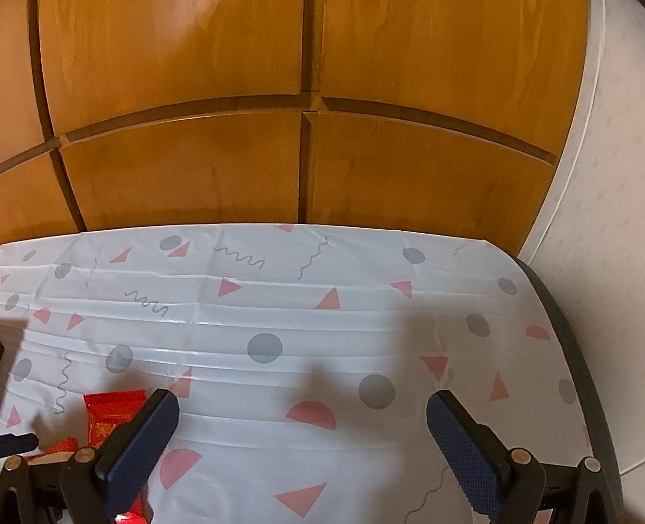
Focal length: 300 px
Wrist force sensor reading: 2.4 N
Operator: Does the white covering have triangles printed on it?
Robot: Yes, the white covering has triangles printed on it.
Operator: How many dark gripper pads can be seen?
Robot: Two dark gripper pads can be seen.
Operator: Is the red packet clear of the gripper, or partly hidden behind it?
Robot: The red packet is partly hidden behind the gripper.
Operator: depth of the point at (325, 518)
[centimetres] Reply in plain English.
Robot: About 14.4 cm.
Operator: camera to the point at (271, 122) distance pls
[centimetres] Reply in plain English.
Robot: Roughly 33.1 cm.
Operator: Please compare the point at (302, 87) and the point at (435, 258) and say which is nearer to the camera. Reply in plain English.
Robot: The point at (302, 87) is closest.
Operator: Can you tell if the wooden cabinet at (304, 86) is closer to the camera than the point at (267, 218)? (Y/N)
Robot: Y
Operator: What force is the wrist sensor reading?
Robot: 2.4 N
